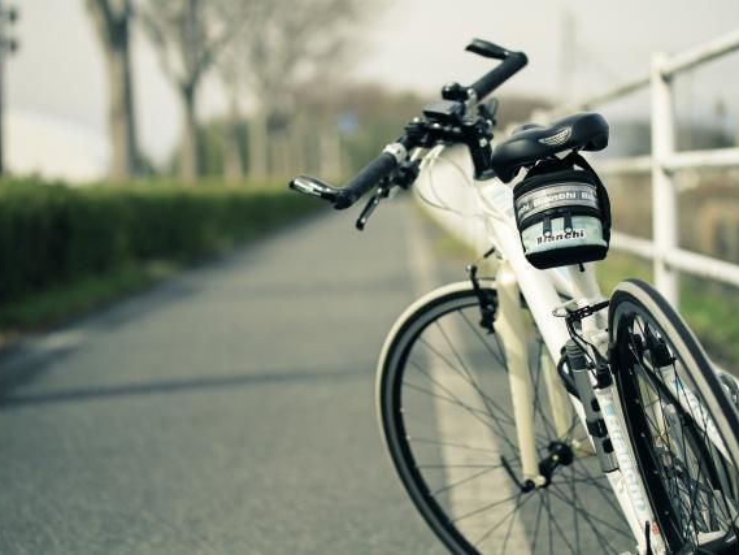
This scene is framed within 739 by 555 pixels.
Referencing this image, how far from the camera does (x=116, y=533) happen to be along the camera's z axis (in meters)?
6.79

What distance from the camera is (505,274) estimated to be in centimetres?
526

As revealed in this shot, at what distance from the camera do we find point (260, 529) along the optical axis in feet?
22.5

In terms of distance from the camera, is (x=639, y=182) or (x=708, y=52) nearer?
(x=708, y=52)

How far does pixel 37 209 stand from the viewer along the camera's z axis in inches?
748

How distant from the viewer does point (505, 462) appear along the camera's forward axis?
5.54 meters

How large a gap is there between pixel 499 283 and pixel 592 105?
9.29m

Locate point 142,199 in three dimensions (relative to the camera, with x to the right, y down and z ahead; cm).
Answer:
(-306, -105, 2802)

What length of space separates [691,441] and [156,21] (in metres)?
56.9

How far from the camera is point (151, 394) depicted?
37.6 ft

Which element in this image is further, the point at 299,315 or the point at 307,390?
the point at 299,315

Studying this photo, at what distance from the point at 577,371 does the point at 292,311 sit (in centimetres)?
1448

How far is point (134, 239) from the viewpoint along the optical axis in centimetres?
2753

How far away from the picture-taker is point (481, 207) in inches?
213

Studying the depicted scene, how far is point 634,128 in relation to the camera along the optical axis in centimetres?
1425

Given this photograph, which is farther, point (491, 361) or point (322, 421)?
point (491, 361)

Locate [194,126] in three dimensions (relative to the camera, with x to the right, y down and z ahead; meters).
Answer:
(-4.67, -4.01, 55.41)

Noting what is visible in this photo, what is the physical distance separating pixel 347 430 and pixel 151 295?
43.1 feet

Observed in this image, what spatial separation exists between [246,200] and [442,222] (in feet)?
18.1

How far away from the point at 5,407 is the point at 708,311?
207 inches

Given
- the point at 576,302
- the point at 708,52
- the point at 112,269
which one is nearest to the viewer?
the point at 576,302

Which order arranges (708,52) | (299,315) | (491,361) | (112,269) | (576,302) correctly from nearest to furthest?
(576,302), (708,52), (491,361), (299,315), (112,269)

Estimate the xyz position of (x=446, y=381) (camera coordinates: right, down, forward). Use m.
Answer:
(0.43, 0.59, 11.74)
